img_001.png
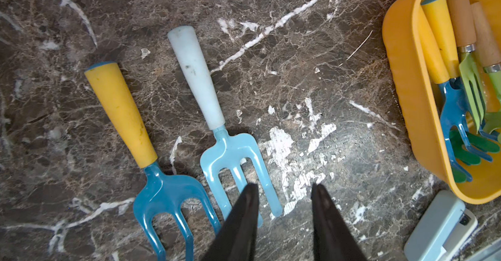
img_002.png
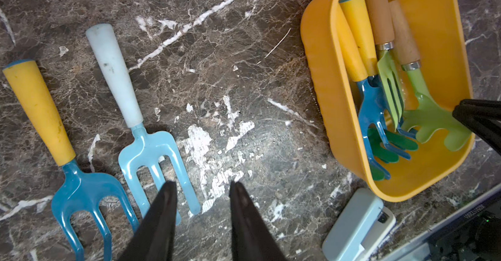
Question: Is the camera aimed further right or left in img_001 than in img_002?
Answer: left

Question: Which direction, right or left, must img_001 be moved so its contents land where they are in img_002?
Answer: left

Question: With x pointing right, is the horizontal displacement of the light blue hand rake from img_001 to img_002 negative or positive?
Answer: negative

